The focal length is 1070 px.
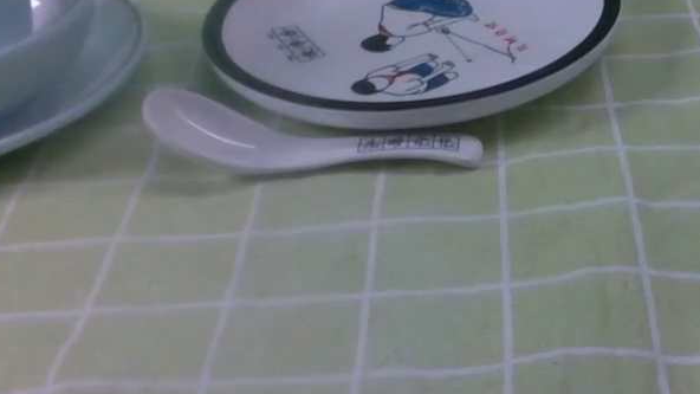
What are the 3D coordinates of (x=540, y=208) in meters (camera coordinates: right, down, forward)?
(0.072, 0.004, 0.401)

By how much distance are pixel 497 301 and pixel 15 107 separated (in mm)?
237

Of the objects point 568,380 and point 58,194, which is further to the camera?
point 58,194

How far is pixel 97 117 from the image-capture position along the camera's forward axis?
526 mm

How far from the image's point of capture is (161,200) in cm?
45.3

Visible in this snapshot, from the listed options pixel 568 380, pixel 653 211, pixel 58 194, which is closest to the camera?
pixel 568 380

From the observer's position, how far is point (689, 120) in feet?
1.437

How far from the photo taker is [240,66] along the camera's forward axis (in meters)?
0.497

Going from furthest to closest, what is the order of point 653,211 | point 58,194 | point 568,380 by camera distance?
point 58,194
point 653,211
point 568,380

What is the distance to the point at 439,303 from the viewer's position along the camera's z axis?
36.3 centimetres

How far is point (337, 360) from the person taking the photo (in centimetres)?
34.7

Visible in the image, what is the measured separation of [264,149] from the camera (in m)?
0.454

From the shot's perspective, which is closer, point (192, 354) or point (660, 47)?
point (192, 354)

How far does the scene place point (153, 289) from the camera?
1.312 feet

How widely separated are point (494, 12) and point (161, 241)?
8.10 inches

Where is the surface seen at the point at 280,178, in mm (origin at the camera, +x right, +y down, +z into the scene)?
(-28, -8, 452)

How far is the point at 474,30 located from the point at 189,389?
243 millimetres

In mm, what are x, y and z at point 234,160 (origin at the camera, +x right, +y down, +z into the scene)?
(-46, -15, 449)

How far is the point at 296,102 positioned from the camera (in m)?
0.457

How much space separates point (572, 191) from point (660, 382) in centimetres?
11.3

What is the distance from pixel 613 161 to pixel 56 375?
0.715 ft

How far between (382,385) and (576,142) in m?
0.157

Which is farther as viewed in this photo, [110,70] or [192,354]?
[110,70]
